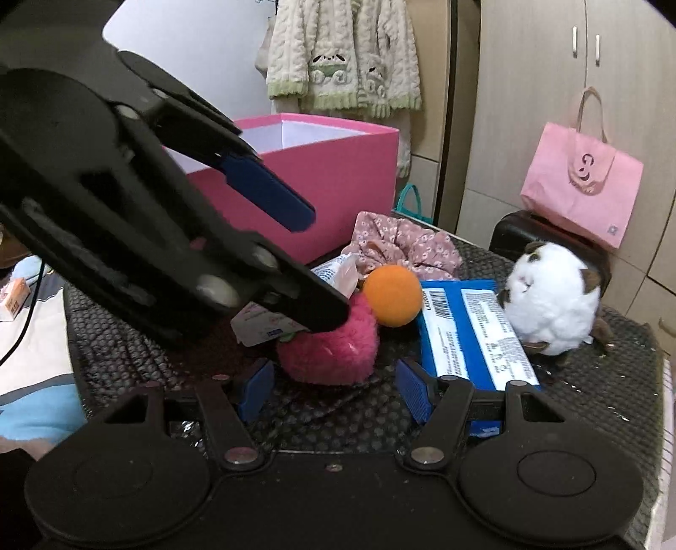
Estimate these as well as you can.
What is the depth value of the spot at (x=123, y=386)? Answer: 17cm
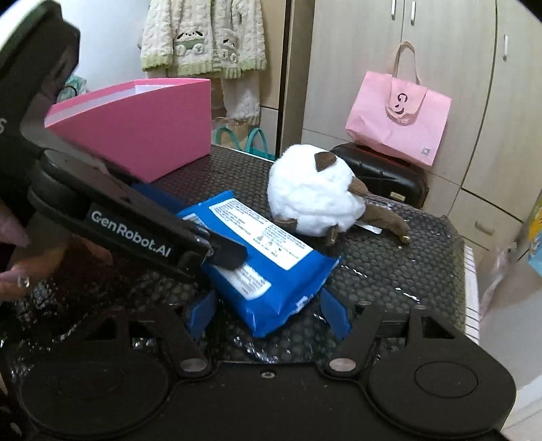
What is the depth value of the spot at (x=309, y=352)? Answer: 13cm
